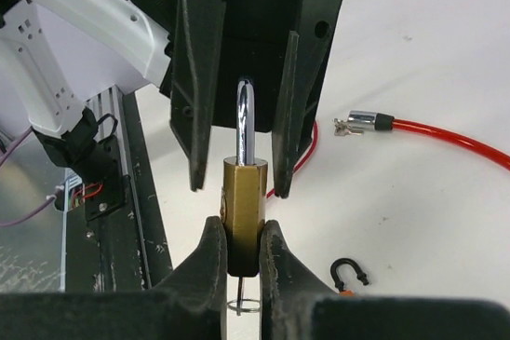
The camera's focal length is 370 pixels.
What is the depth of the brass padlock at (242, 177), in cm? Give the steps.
Physical size: about 1.5 cm
Edge pixels: (223, 177), (266, 179)
Apparent size = sqrt((266 - 223)^2 + (179 - 177)^2) = 43 px
Distance = focal length * physical size / apparent size = 370 * 1.5 / 43 = 12.9 cm
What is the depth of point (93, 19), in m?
0.304
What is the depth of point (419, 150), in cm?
46.9
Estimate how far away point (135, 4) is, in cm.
28.4
